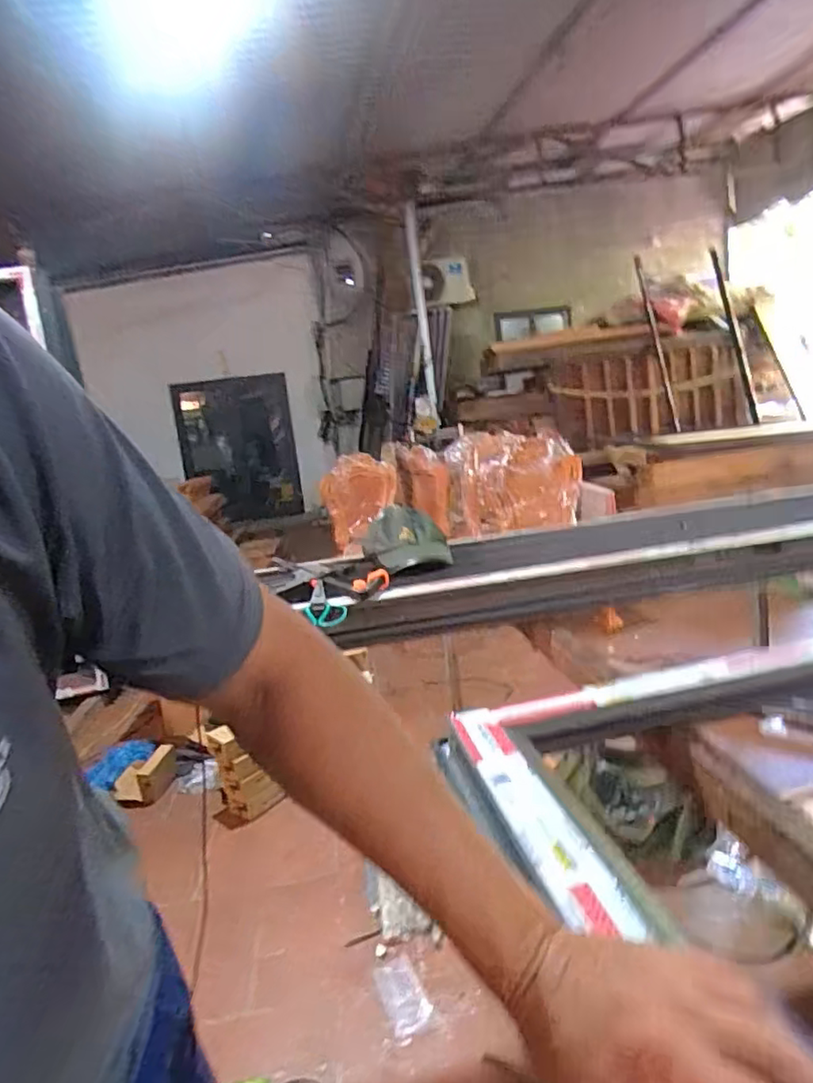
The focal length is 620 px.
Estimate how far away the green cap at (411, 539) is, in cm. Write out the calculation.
Edge pixels: (359, 543), (448, 543)
Actual size ≈ 19.2 cm
Size in the image = 448 - 359 = 89 px
Distance from the camera = focal length × actual size / size in the image = 620 × 19.2 / 89 = 133.8 cm
